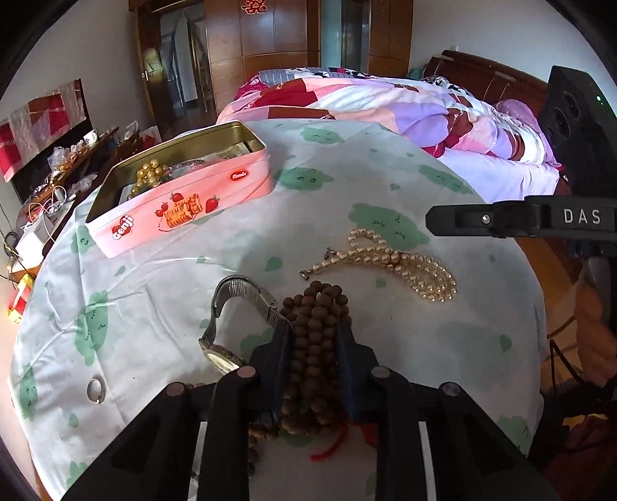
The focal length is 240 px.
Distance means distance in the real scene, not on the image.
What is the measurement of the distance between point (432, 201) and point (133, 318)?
285 mm

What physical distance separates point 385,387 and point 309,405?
37 millimetres

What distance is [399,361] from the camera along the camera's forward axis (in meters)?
0.12

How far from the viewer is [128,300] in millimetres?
148

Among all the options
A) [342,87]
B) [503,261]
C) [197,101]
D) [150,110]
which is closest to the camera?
[503,261]

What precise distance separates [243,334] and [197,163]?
0.27 m

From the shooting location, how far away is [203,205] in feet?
0.67

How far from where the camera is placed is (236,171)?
0.643 ft

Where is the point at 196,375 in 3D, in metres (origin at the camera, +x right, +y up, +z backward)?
(-0.067, -0.064, -0.117)

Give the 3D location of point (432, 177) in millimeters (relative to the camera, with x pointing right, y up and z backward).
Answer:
(142, 103, -238)

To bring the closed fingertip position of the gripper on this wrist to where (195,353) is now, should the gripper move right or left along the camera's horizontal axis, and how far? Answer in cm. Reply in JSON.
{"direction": "left", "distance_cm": 7.0}

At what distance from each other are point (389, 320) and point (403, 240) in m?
0.07

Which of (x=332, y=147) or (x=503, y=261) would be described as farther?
(x=332, y=147)

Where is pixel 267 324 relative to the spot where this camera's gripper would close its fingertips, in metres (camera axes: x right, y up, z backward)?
(-0.026, -0.001, -0.010)

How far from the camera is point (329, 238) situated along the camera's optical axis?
7.30 inches

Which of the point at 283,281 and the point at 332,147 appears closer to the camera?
the point at 283,281

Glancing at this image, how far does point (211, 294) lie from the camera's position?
15.4 cm

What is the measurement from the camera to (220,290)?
0.15 metres

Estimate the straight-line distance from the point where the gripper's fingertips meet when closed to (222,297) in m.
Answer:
0.06

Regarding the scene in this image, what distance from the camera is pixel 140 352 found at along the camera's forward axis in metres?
0.12

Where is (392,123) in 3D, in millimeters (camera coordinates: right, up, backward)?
(226, 393, -544)

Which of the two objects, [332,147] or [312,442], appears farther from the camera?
[332,147]

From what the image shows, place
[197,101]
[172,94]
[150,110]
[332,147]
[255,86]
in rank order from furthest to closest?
[197,101]
[172,94]
[150,110]
[255,86]
[332,147]

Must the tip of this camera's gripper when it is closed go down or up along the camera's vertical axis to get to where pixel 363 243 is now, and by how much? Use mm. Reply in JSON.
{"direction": "up", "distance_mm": 52}

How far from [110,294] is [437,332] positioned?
10.02 inches

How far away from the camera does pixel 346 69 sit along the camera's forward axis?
145.2 cm

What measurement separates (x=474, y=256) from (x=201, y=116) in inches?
154.78
